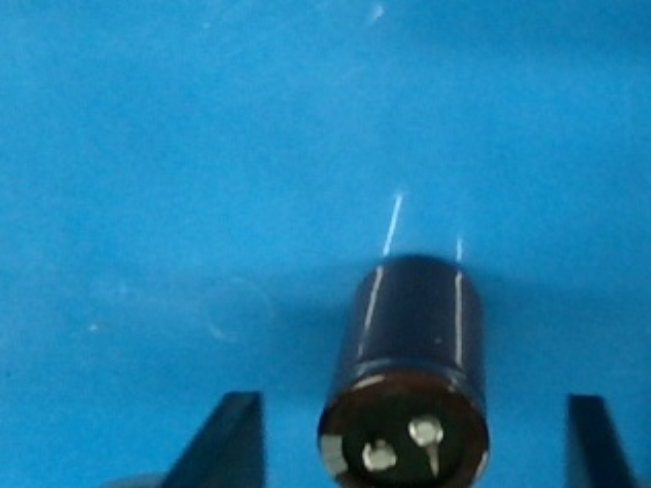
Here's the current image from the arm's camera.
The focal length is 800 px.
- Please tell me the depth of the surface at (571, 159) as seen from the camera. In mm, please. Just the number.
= 164
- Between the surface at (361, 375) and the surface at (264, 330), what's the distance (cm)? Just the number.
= 5.6
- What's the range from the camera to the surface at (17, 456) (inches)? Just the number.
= 8.6
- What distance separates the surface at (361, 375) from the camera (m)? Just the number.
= 0.141
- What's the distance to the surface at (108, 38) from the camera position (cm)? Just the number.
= 16.9
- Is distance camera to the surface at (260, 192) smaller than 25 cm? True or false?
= true
